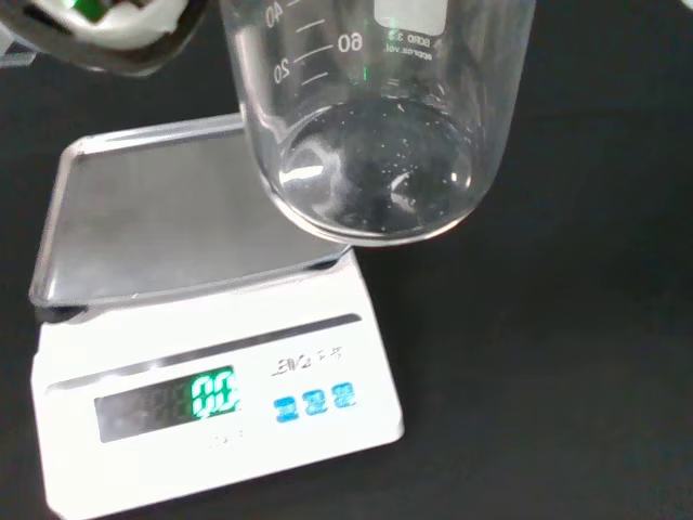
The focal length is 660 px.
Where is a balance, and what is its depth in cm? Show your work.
Location: (210, 356)
Endpoints: (41, 340), (356, 261)
Size in the image = √((356 - 41)² + (340 - 261)²) = 325 px
True size ≈ 18.3 cm
Depth = focal length · true size / size in the image = 660 · 18.3 / 325 = 37.2 cm
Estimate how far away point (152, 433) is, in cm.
35.6
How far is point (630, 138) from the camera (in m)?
0.534
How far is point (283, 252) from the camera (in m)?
0.386
